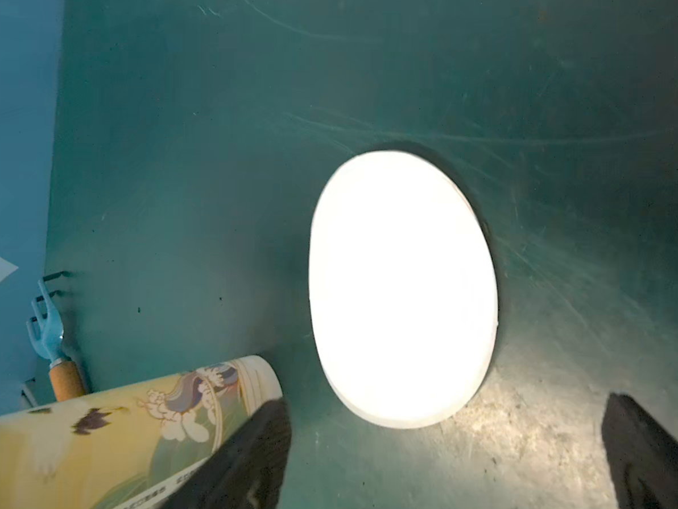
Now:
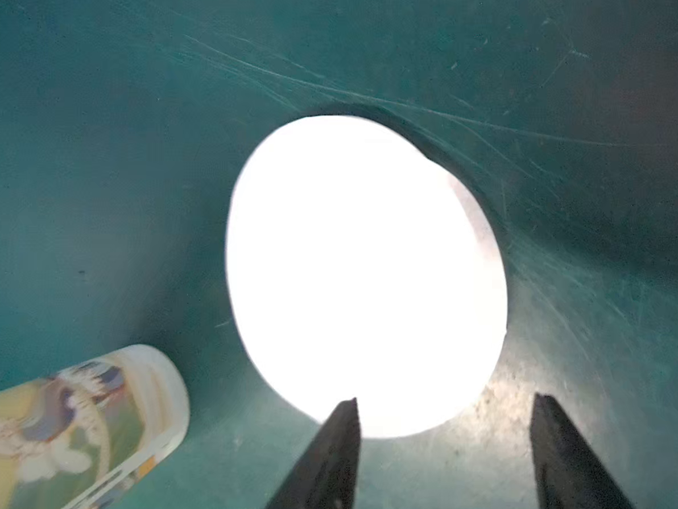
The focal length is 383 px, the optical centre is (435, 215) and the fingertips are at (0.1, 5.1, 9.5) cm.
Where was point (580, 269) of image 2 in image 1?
[592, 265]
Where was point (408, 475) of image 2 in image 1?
[452, 482]
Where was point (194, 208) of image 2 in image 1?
[290, 243]
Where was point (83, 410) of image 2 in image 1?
[207, 395]
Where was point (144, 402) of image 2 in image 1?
[250, 397]
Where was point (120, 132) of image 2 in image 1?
[246, 191]
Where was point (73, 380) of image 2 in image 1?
[204, 373]
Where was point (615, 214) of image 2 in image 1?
[620, 208]
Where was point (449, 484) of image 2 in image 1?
[489, 495]
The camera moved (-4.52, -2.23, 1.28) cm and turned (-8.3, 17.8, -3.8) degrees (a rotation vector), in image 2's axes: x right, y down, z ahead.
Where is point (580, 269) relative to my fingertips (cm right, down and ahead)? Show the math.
In image 1: (592, 265)
Lens distortion: small
Without the rotation = (592, 265) rotated by (8.3, -17.8, 3.8) degrees = (463, 213)
Disparity in x = 463 − 580 = -117 px
Pixels from centre = 463 − 435 = 28 px
Depth = (focal length × move right − pixels from centre × move ahead) ÷ disparity = (383 × (-4.52) − 28 × 1.28) ÷ (-117) = (-1731.16 − 35.84) ÷ (-117) = -1767 ÷ (-117) = 15.1 cm
Right of the camera = (x − centre x) × depth ÷ focal length = (580 − 435) × 15.1 ÷ 383 = 5.7 cm
Down from the camera = (y − centre y) × depth ÷ focal length = (269 − 215) × 15.1 ÷ 383 = 2.1 cm
From the fingertips = (right, down, depth) − fingertips = (5.7, 2.1, 15.1) − (0.1, 5.1, 9.5) = (5.6, -3.0, 5.6) cm
Would closing now pinch that exact spot? no
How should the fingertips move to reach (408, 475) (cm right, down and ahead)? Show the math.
In image 1: (452, 482)
Lens distortion: small
Without the rotation = (452, 482) rotated by (8.3, -17.8, 3.8) degrees = (319, 412)
Disparity in x = 319 − 408 = -89 px
Pixels from centre = 319 − 435 = -116 px
Depth = (focal length × move right − pixels from centre × move ahead) ÷ disparity = (383 × (-4.52) − (-116) × 1.28) ÷ (-89) = (-1731.16 − (-148.48)) ÷ (-89) = -1582.68 ÷ (-89) = 17.8 cm
Right of the camera ≈ -1.3 cm
Down from the camera ≈ 11.3 cm
From the fingertips = (right, down, depth) − fingertips = (-1.3, 11.3, 17.8) − (0.1, 5.1, 9.5) = (-1.4, 6.2, 8.3) cm
Would closing now pinch that exact spot? no
